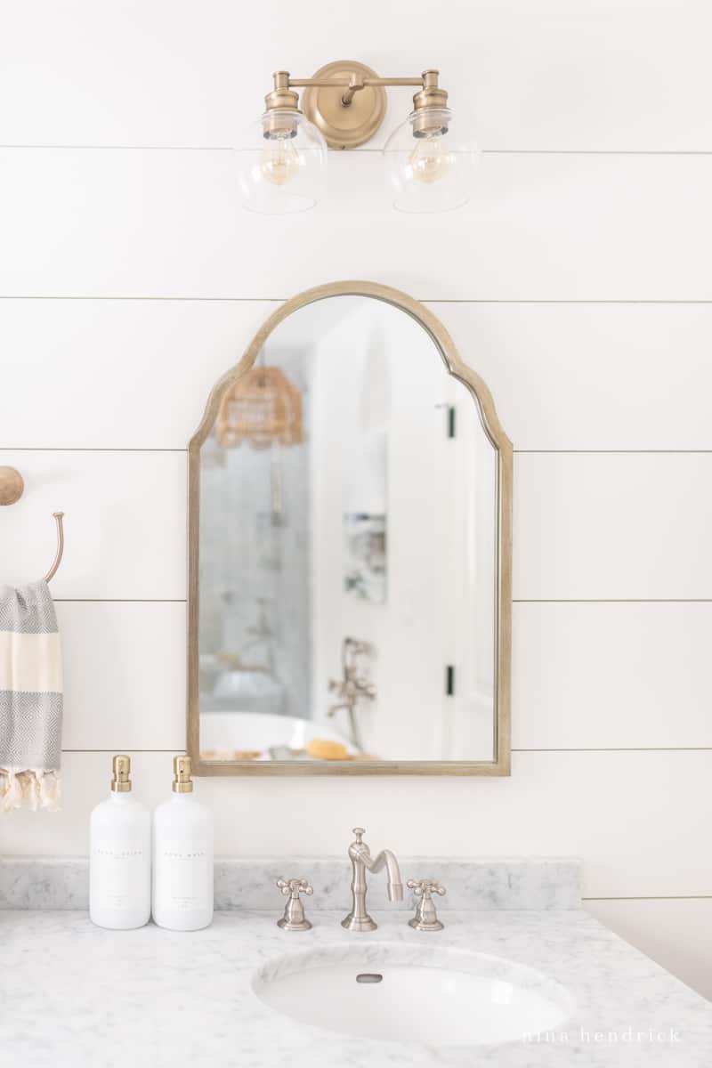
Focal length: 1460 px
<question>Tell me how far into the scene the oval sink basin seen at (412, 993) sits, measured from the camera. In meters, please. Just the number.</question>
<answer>2.009</answer>
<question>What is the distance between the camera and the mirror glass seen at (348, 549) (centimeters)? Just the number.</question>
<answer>219.3</answer>
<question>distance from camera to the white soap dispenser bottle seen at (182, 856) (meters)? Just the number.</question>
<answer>2.056</answer>
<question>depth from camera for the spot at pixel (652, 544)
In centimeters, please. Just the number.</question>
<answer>223.7</answer>
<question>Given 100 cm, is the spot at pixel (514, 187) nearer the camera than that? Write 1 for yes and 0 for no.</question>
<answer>0</answer>
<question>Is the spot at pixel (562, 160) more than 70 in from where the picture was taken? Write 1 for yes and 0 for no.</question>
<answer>1</answer>
